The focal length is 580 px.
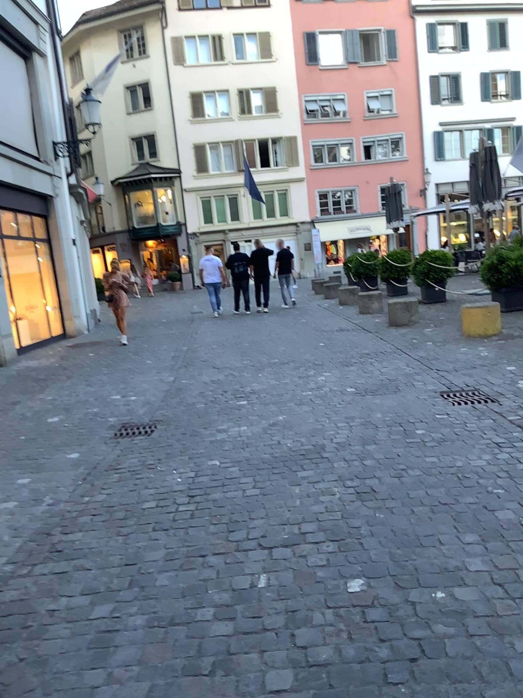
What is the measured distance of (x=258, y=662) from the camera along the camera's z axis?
1.90 m

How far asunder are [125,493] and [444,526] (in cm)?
190

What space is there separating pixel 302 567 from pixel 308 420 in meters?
2.32

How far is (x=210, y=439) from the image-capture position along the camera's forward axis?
4.54 metres

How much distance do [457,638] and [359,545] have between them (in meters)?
0.70

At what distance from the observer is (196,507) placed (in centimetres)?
322

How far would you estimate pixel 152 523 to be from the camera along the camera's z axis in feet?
10.1

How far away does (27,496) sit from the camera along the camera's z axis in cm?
370

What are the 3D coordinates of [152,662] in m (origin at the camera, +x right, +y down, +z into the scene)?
(-0.36, 1.09, 1.97)

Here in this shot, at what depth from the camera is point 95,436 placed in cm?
491

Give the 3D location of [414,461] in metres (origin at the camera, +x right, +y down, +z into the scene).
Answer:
(0.94, 0.73, 3.57)

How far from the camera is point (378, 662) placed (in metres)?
1.83

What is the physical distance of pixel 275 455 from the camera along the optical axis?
396cm

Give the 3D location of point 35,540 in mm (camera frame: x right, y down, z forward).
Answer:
(-1186, 1046, 3064)

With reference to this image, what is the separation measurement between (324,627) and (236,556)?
666 mm

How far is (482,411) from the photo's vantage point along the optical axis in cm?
453

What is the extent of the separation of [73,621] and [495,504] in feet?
6.54
